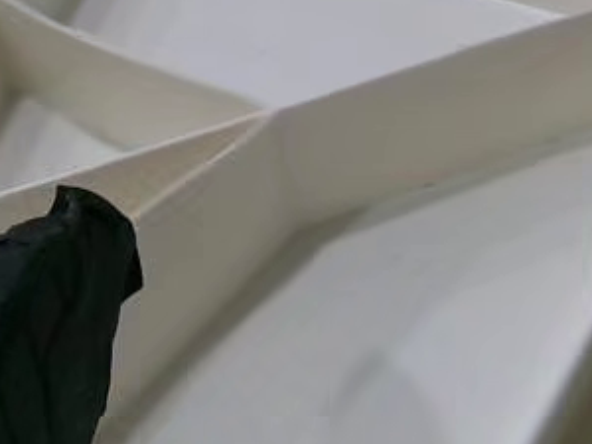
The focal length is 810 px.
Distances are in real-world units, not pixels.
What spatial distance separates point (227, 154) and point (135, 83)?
1.94 inches

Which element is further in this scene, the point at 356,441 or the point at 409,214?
the point at 409,214

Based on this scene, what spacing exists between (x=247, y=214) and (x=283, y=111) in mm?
21

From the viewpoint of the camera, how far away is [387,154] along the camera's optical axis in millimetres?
169

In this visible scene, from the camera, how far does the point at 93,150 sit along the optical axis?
0.644 ft

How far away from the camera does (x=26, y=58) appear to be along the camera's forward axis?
0.207m

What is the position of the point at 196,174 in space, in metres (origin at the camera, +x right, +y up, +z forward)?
(-0.018, 0.009, 0.150)

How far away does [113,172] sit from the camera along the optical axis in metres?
0.154

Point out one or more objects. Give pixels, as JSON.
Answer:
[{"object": "ribbed underside", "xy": [350, 52]}]

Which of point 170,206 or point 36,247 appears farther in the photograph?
point 170,206

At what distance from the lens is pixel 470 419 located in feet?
0.450

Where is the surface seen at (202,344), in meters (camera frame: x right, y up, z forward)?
(-0.017, -0.022, 0.153)

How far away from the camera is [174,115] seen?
0.186 m

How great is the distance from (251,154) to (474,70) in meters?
0.052

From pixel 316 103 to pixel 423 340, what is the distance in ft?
0.165

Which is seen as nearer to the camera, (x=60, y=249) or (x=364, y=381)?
(x=60, y=249)

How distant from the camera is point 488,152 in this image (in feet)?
0.583

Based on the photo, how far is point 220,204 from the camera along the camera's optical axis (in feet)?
0.507
